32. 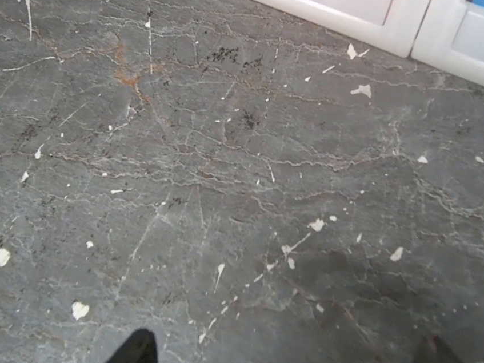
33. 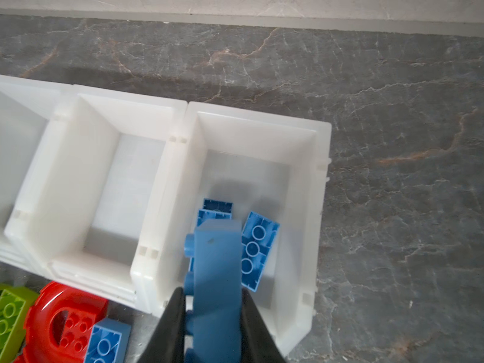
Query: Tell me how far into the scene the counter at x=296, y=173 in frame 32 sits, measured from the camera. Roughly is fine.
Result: 8 in.
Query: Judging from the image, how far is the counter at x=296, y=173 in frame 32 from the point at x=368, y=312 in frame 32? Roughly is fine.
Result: 3 in.
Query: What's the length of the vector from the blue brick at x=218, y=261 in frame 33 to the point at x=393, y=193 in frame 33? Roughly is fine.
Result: 9 in.
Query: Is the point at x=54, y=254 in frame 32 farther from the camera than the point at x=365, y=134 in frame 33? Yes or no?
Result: No.
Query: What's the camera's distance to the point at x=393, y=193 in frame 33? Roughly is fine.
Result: 10 in.
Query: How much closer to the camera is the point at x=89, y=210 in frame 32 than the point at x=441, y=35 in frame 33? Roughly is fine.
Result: 3 in.
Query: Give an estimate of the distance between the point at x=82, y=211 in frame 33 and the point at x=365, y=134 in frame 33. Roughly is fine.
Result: 13 in.
